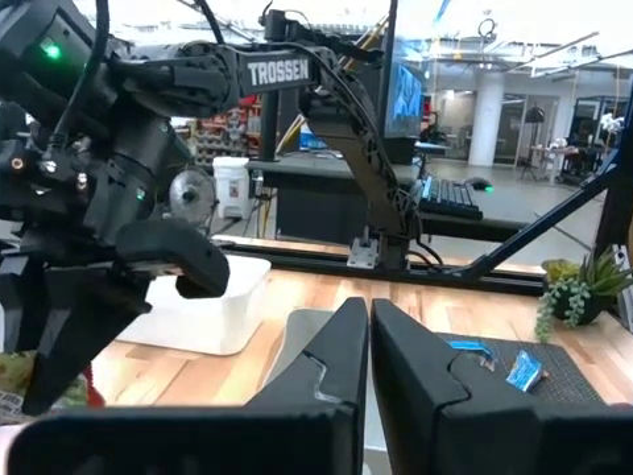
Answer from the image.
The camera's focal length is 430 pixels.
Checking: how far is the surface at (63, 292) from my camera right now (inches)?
9.3 in.

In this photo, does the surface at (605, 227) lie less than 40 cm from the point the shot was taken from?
No.

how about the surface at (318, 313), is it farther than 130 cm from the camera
No.

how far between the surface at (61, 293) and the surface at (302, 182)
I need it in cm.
132.9 cm

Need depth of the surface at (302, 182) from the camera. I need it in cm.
154.2 cm from the camera.

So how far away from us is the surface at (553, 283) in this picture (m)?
The camera is 0.802 m from the surface at (553, 283).

